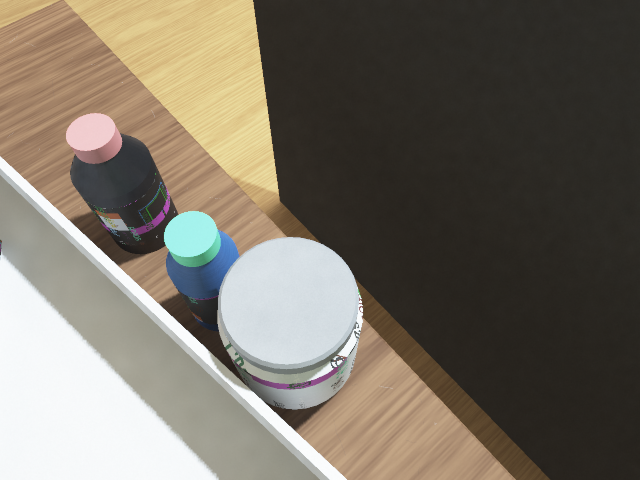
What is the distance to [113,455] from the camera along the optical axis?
33.6 centimetres

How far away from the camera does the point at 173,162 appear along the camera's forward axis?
452mm

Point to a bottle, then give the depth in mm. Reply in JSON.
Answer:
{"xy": [199, 263], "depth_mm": 298}

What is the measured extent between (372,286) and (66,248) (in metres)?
0.731

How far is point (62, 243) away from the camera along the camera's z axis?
16.18 inches

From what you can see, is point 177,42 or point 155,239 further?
point 177,42

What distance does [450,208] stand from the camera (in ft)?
2.182

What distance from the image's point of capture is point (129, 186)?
341 mm

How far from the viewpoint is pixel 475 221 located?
638mm

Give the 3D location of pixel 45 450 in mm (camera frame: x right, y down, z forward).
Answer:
(-179, 137, 338)

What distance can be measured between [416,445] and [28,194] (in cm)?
30.7

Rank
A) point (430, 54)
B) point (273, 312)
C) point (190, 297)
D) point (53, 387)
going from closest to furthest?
1. point (273, 312)
2. point (190, 297)
3. point (53, 387)
4. point (430, 54)

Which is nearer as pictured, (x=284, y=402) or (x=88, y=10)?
(x=284, y=402)

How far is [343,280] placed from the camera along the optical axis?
0.951 feet

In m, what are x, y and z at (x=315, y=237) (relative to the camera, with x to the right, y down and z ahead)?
(-0.010, -0.006, 1.170)

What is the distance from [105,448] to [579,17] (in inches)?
17.62

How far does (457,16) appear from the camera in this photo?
46.9cm

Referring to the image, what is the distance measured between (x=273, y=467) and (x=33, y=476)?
153 millimetres
